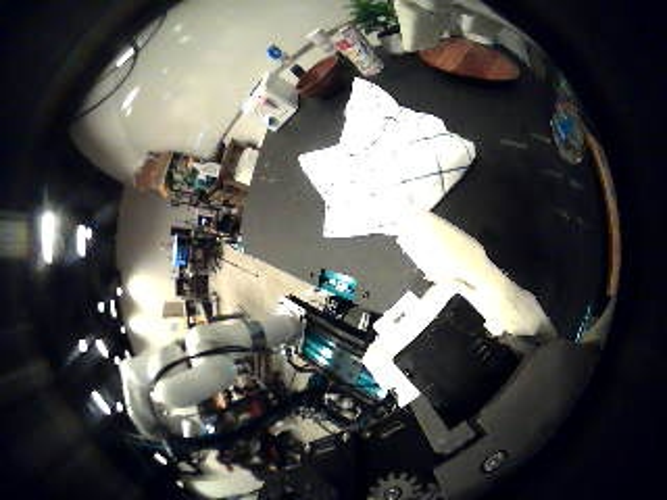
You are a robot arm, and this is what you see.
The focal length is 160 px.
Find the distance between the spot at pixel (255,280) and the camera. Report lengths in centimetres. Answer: 226.4 cm
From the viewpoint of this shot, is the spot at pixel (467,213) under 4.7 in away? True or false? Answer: False
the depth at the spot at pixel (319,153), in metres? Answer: 0.356 m
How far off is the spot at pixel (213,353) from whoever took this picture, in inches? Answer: 9.0 in
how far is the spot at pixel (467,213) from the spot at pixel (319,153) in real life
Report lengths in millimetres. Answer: 342 mm
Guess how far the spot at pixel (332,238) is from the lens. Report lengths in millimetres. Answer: 335 mm
